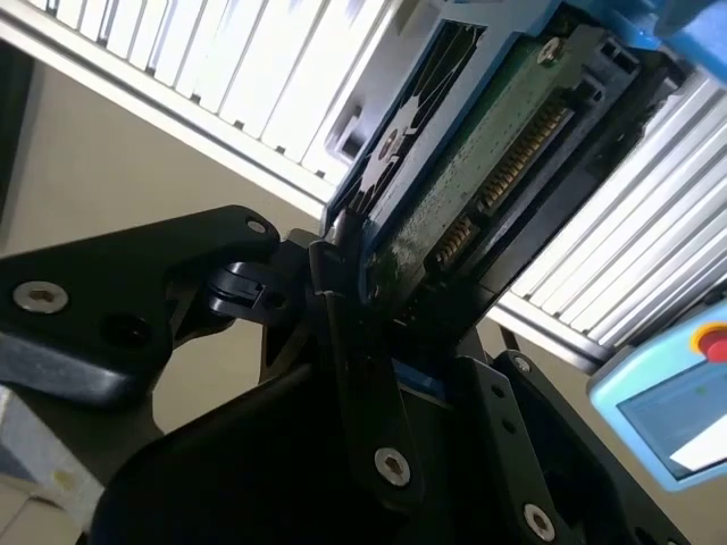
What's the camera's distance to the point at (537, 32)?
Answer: 96 mm.
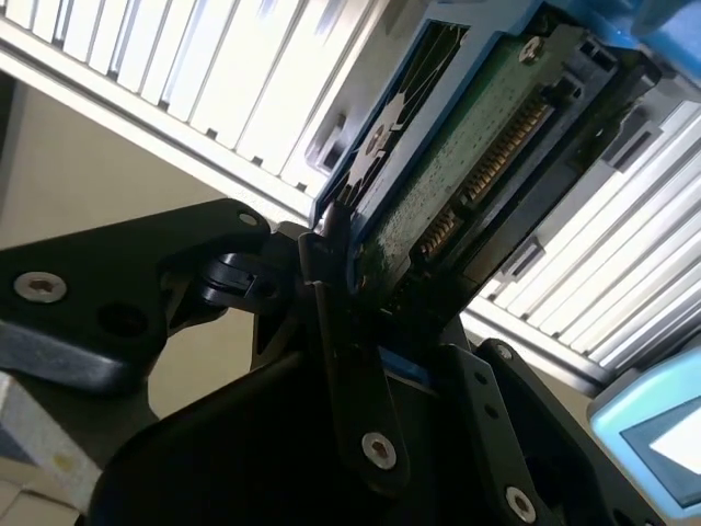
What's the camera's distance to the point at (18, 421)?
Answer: 62 mm.
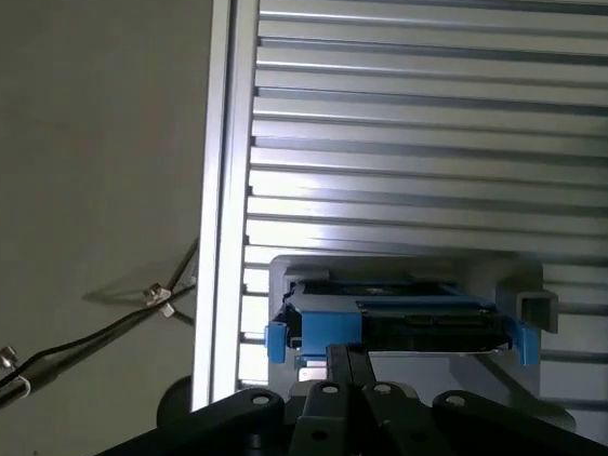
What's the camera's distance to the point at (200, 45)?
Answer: 1167 mm.
